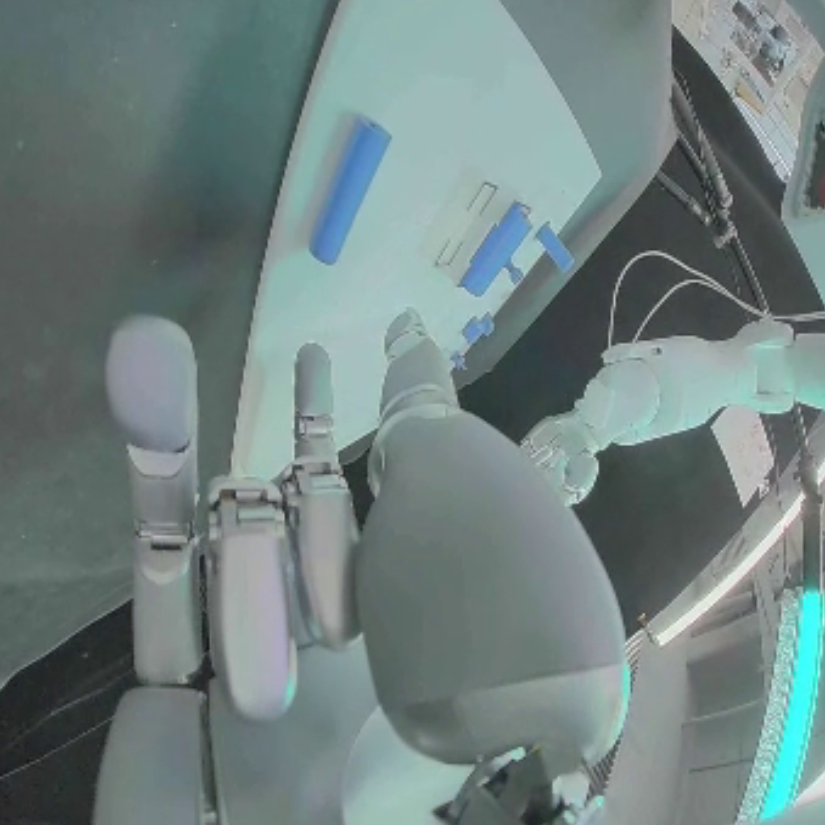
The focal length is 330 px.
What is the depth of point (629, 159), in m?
0.308
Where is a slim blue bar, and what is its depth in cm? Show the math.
Position in the image: (349, 191)
Opposite edges: (323, 260), (375, 121)
Apparent span = √((375 − 323)² + (260 − 121)²) = 148 px
Physical span ≈ 4.9 cm
Distance from the camera = focal length × physical span ÷ apparent span = 330 × 4.9 ÷ 148 = 10.9 cm
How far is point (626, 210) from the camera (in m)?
0.538
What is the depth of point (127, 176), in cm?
6.8
